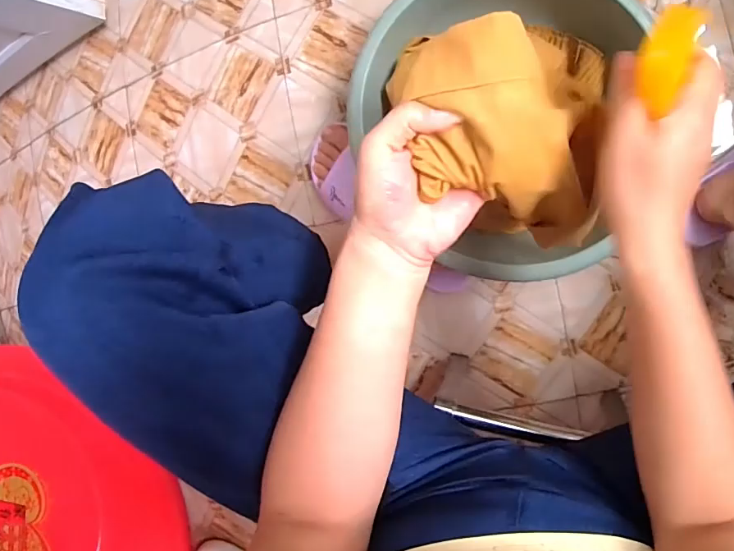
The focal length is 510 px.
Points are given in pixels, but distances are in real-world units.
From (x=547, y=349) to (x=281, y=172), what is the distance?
434 mm

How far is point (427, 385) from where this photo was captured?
68.8cm

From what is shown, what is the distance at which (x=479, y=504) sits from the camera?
332 mm

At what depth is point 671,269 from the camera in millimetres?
242

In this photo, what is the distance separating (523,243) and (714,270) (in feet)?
0.934

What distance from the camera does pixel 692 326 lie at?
25.0 centimetres

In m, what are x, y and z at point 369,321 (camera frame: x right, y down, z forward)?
(0.001, 0.029, 0.320)

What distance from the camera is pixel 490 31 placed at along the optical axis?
26.0 cm

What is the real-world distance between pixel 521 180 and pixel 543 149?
0.080 ft

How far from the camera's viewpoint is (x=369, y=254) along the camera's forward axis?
0.316m

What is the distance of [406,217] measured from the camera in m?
0.313

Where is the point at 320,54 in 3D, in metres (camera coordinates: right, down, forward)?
(-0.072, -0.293, 0.633)

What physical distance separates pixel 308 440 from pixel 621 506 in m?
0.231

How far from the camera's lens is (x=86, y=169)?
80.5 cm

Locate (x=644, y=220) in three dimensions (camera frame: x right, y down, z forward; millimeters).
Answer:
(147, -29, 238)

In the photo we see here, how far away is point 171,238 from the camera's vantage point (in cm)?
33.6

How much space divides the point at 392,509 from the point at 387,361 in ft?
0.414
